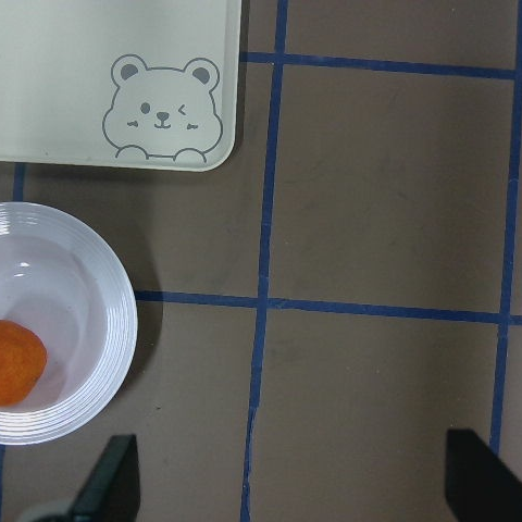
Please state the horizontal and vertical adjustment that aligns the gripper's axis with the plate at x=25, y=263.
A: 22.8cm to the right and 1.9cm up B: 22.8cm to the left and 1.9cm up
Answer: B
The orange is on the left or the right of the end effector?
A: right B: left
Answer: B
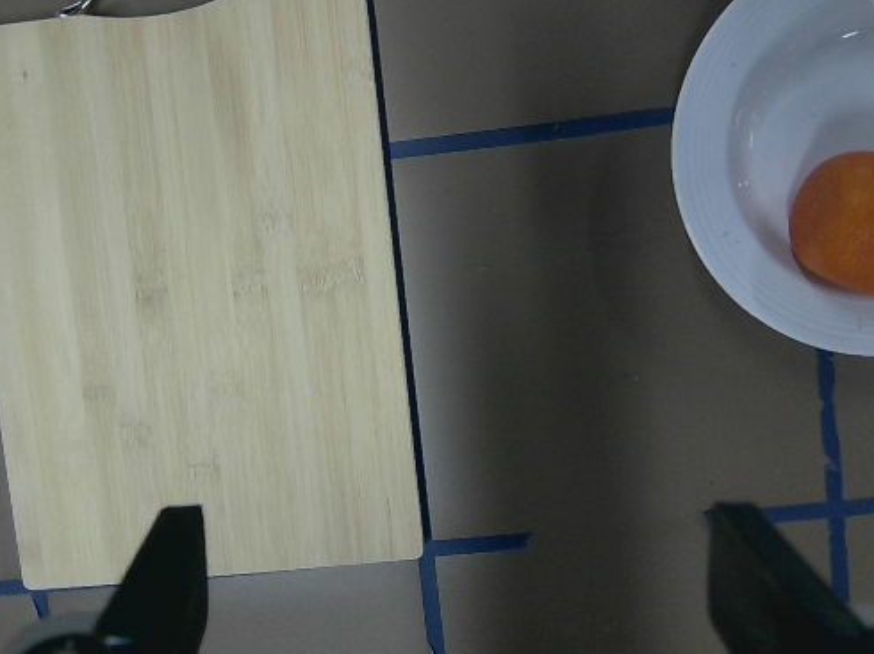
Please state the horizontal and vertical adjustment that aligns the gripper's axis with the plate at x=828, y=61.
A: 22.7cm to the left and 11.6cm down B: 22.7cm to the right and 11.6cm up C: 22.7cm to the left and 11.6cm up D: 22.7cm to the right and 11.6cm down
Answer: B
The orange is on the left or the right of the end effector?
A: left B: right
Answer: B
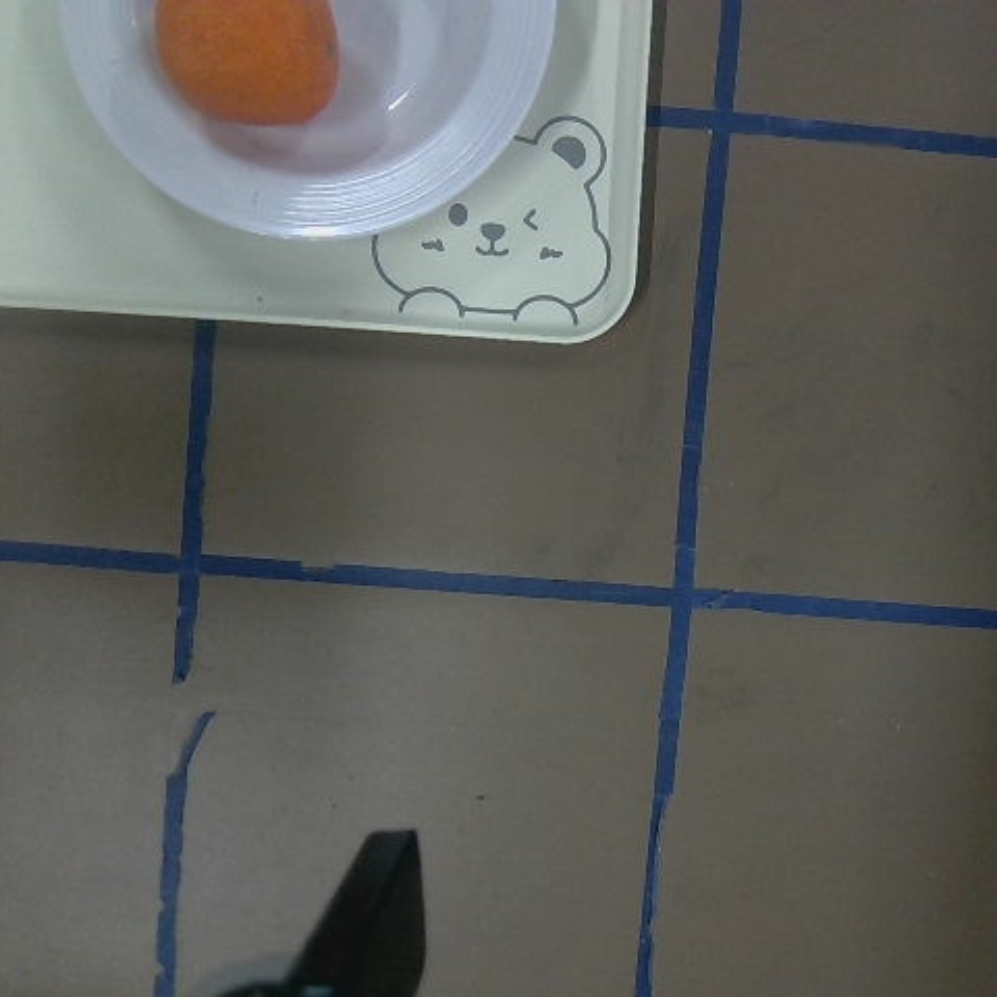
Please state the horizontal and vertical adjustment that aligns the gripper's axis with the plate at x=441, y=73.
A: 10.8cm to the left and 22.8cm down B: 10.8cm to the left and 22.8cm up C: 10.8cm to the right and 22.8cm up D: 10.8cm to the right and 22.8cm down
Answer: B
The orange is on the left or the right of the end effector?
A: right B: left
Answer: B
